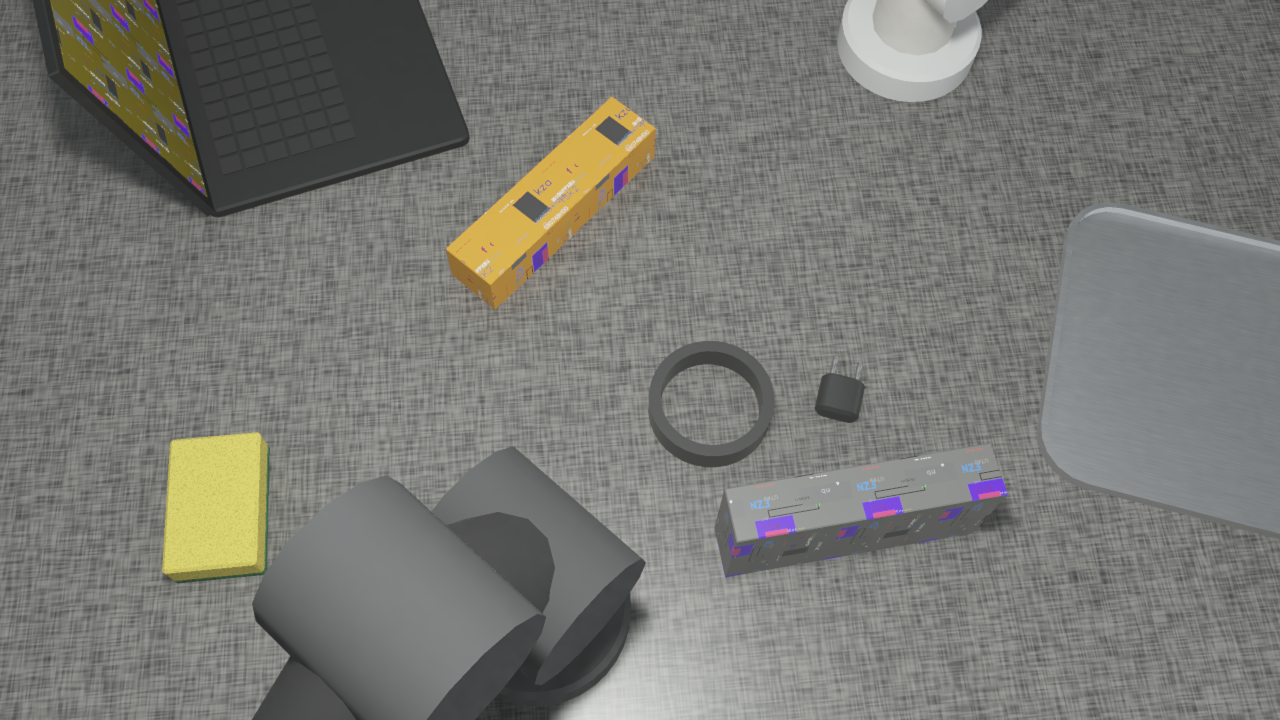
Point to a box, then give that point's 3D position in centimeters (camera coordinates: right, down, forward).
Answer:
(857,509), at (14.3, 9.8, 78.7)

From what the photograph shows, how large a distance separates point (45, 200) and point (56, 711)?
416 millimetres

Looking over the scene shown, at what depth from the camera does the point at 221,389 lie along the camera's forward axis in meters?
0.91

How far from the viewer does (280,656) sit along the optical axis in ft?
2.71

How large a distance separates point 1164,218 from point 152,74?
0.83 metres

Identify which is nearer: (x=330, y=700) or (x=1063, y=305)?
(x=330, y=700)

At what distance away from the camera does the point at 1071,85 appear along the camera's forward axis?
105.0cm

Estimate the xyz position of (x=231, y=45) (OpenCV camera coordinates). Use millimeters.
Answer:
(-353, -272, 1034)

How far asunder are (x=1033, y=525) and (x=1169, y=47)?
48.1 cm

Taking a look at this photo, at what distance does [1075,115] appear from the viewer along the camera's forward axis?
1.04 meters

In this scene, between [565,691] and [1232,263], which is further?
[1232,263]

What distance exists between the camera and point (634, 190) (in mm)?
994

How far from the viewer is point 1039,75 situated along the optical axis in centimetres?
105.3

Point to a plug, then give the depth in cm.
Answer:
[840,395], 89.9 cm

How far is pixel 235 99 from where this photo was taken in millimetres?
1009

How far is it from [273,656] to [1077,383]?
2.059ft

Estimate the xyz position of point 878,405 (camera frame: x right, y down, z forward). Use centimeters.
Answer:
(18.3, 3.5, 91.6)

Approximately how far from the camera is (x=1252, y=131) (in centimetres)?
103.2

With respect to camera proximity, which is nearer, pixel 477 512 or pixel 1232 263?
pixel 477 512
